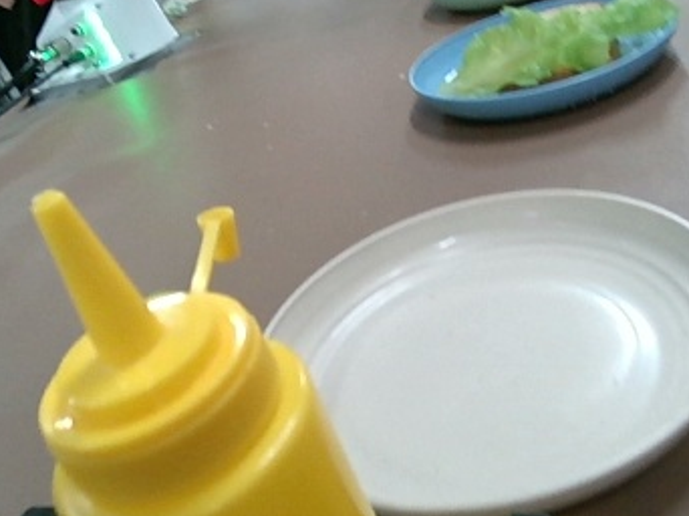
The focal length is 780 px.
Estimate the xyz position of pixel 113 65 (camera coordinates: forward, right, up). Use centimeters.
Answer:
(108.9, -32.3, 27.0)

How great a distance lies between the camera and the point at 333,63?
2.639 ft

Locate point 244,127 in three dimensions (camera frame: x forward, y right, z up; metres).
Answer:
(0.710, -0.091, 0.119)

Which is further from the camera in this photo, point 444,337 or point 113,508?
point 444,337

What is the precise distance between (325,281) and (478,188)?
13.6 cm

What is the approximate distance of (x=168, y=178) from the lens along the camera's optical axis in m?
0.66

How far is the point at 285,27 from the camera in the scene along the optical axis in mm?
1023

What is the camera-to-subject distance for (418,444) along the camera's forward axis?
0.977 ft

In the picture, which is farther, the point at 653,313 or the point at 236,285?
the point at 236,285

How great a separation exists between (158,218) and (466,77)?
0.25 m

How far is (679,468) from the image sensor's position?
0.26 metres

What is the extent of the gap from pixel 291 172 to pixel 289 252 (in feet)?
0.42

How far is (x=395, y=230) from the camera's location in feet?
1.32

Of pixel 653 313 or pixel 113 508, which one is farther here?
pixel 653 313

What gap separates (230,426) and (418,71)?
533mm

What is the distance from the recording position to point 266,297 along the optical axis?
1.449 ft

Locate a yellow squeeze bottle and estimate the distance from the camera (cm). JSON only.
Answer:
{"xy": [230, 506], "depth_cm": 11.8}

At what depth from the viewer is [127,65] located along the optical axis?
3.588 ft
